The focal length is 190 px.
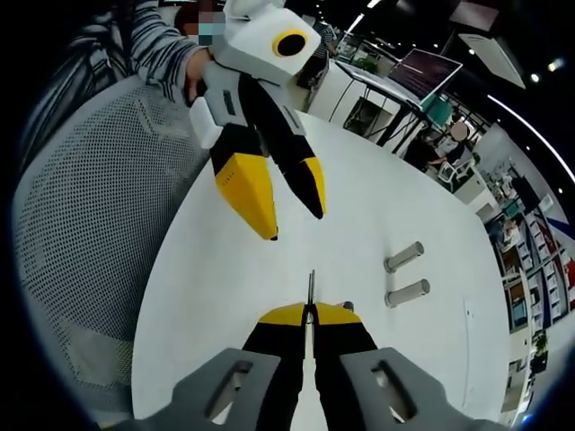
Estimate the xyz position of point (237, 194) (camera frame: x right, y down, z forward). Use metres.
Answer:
(-0.032, -0.013, 0.095)

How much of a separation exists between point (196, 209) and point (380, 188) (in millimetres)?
344

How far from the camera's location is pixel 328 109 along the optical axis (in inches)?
69.06

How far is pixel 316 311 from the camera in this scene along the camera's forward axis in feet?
0.333

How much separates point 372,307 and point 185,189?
0.307 meters

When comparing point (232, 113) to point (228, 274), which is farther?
point (228, 274)

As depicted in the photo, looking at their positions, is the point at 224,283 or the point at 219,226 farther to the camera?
the point at 219,226

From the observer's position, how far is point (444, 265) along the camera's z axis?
32.0cm

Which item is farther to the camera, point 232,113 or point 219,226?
point 219,226

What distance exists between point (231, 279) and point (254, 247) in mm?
47

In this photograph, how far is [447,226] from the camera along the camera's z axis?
1.382 ft

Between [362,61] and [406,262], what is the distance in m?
3.318

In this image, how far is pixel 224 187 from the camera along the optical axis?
0.096 metres

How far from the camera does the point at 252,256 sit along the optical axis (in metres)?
0.202

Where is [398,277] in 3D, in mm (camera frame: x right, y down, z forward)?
(153, 88, 257)

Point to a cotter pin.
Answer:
(312, 289)

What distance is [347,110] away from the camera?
5.535ft

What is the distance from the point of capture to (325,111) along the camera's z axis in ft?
5.855
